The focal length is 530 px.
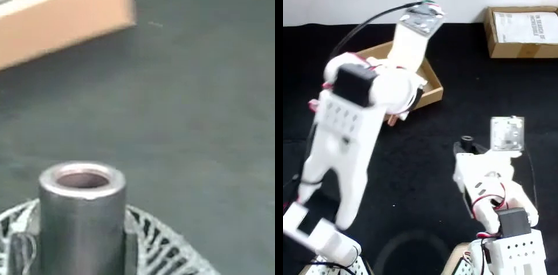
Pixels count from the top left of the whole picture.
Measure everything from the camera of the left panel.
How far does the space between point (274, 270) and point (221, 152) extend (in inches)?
2.34

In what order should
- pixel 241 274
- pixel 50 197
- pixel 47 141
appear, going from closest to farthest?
pixel 50 197 < pixel 241 274 < pixel 47 141

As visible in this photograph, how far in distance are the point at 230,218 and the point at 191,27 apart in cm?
11.1

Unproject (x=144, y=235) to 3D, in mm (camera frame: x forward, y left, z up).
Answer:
(121, -2, -23)

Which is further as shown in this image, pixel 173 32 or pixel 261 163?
pixel 173 32

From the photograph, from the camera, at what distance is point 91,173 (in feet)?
0.413

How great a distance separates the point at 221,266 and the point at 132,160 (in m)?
0.065

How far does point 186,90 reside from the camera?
274 mm

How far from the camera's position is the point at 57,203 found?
11.4 centimetres

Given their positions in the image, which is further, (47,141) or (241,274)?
(47,141)

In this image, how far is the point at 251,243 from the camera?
0.234 metres

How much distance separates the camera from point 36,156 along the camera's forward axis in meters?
0.263

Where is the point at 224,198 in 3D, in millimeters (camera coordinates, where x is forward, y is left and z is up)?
(245, -40, -28)

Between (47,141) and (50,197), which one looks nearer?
(50,197)

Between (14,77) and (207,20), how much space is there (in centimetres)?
11.1

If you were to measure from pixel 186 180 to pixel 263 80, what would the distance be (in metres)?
0.068

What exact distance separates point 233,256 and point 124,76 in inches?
4.30

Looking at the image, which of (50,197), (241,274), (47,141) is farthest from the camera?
(47,141)

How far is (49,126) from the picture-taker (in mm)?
270

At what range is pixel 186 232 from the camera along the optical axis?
238mm

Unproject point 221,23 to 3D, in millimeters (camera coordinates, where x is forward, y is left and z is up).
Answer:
(292, -46, 62)

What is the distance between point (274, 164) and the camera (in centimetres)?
25.1

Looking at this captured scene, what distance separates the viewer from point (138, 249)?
114 mm
